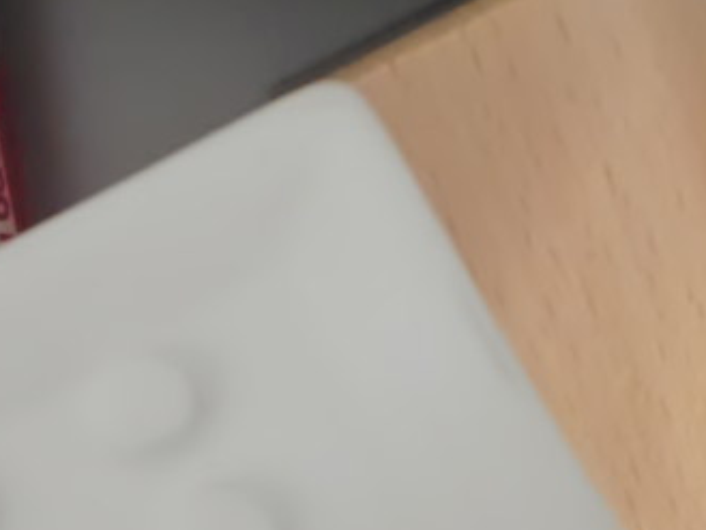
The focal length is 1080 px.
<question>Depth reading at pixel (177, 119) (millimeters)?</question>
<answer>125</answer>
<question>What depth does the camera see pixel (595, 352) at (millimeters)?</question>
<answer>110</answer>
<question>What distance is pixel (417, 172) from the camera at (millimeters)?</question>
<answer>105</answer>
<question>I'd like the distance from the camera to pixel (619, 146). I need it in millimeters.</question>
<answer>105</answer>
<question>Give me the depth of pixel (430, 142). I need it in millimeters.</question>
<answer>104</answer>
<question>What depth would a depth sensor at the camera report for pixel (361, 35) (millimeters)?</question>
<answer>124</answer>
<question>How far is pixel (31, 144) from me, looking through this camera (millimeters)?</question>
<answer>124</answer>
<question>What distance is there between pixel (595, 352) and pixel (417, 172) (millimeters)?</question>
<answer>26</answer>
